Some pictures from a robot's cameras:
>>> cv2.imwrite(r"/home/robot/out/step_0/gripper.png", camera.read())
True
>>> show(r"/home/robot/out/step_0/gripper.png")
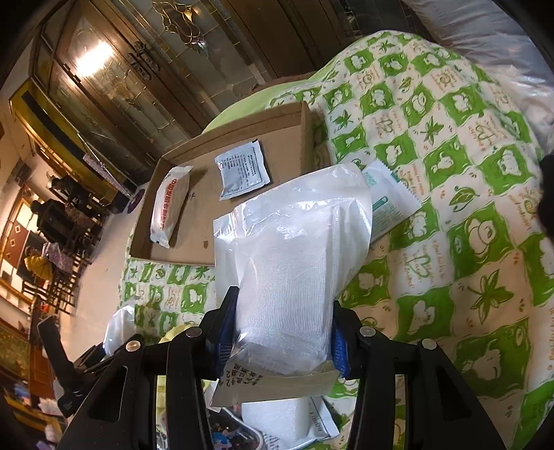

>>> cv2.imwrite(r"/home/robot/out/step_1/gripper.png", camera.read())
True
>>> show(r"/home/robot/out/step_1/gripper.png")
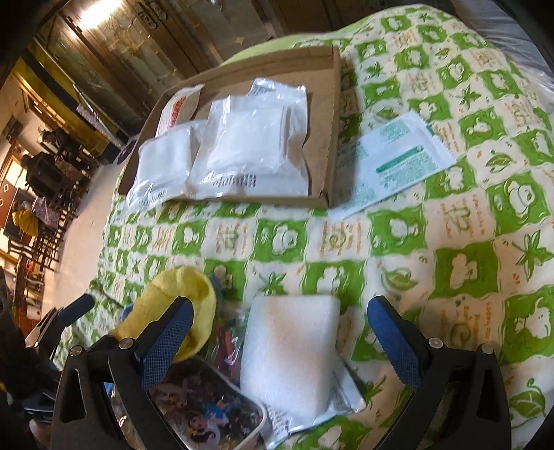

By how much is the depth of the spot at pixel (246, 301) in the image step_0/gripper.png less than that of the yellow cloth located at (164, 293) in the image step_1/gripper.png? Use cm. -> 5
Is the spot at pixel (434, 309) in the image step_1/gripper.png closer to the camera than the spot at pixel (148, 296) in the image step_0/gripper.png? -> Yes.
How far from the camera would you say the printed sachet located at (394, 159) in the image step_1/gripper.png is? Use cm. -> 15
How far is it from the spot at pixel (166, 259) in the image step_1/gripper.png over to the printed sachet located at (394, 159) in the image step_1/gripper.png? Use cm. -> 24
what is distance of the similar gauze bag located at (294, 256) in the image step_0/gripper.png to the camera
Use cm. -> 10
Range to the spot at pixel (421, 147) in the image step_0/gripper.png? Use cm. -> 15
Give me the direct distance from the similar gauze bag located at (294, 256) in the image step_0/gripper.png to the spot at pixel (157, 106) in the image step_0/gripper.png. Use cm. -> 161
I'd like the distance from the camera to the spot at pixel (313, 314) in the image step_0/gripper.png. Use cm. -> 9
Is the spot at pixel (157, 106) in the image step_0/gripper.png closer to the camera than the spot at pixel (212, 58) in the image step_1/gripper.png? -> No.
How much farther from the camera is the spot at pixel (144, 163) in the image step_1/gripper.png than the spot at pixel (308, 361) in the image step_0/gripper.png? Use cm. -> 13
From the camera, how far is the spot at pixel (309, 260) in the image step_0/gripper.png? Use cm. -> 10
